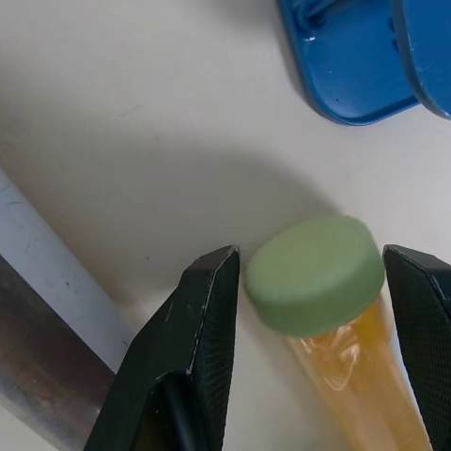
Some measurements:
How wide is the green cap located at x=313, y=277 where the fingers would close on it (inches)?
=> ~1.4in.
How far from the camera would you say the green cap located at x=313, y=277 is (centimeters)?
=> ~9.6cm.
